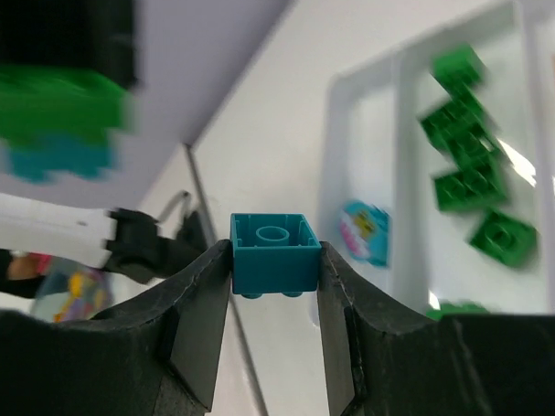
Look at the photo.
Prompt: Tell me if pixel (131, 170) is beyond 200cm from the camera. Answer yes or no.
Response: no

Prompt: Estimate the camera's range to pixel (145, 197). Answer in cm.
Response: 83.1cm

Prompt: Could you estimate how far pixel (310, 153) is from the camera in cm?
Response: 45.8cm

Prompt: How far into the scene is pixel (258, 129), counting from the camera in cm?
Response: 57.0cm

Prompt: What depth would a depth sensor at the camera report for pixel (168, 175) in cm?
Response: 77.5cm

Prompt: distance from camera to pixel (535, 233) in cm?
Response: 23.1cm

